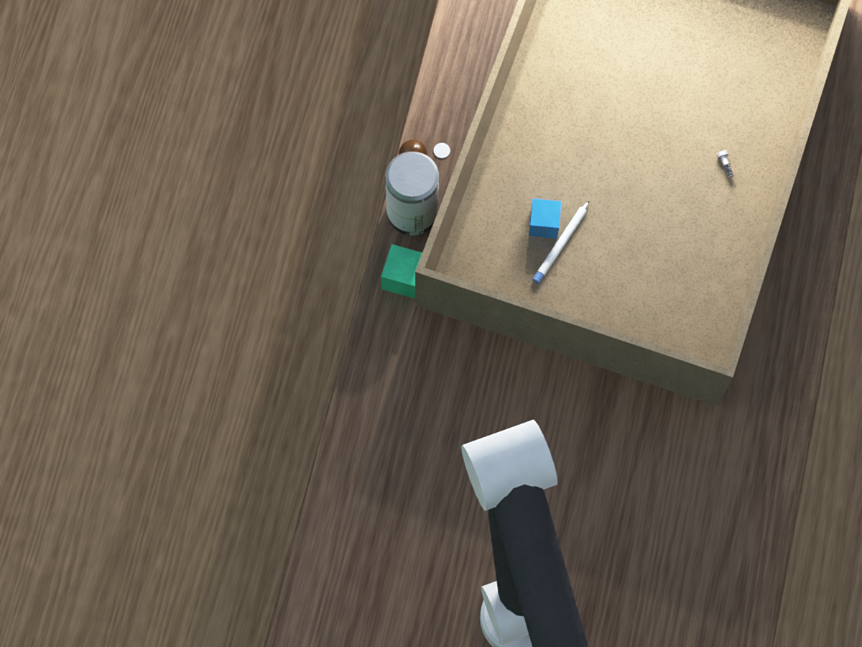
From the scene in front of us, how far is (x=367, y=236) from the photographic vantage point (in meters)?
3.359

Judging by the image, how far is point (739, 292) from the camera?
239.7 cm

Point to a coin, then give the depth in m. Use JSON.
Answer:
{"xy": [442, 150], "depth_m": 2.460}

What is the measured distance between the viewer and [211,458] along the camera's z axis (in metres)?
3.223

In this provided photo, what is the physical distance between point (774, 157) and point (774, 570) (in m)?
0.546

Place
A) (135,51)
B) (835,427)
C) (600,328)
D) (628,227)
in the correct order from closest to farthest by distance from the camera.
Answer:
(600,328), (628,227), (835,427), (135,51)

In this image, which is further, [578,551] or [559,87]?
[559,87]

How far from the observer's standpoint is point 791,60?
8.223 feet

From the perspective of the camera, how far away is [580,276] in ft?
7.883

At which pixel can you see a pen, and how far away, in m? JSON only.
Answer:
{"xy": [560, 244], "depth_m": 2.406}

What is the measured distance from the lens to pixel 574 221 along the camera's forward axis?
2.417 meters

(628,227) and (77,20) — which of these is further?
(77,20)

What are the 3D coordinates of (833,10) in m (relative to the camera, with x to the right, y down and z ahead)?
(0.541, -0.420, 2.532)

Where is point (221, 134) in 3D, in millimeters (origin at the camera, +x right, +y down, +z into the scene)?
(-380, -344, 3423)

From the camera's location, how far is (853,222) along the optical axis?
3.377m

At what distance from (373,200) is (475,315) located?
3.503 ft

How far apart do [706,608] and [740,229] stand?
49.5cm

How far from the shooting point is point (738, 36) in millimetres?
2518

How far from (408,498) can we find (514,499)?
0.453 metres
